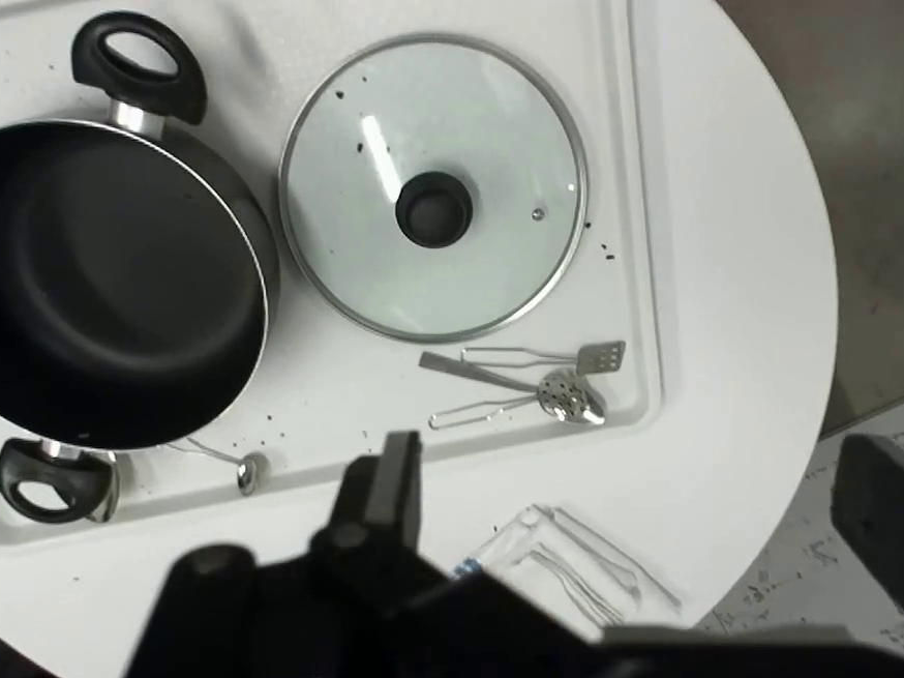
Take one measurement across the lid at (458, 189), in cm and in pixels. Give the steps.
True span ~ 24.4 cm
Opposite edges: (280, 189), (585, 189)
Apparent span = 585 - 280 = 305 px
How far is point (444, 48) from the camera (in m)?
0.564
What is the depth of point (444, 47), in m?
0.563
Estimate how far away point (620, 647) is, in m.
0.095
